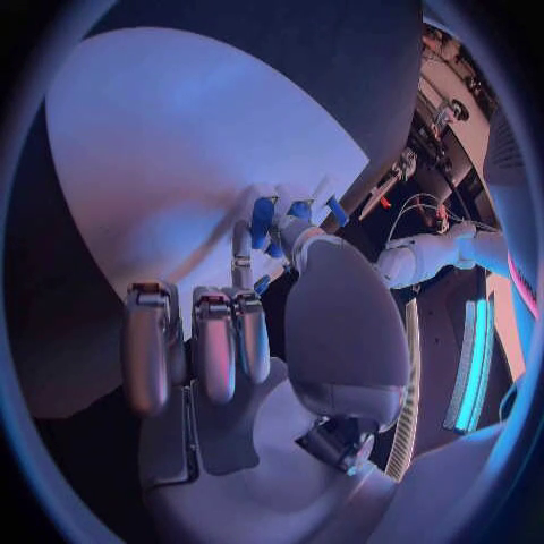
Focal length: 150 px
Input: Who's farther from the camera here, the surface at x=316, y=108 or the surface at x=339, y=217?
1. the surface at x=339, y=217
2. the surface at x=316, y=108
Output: 1
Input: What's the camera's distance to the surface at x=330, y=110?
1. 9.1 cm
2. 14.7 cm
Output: 1
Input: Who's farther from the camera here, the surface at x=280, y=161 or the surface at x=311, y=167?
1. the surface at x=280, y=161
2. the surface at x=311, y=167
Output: 2
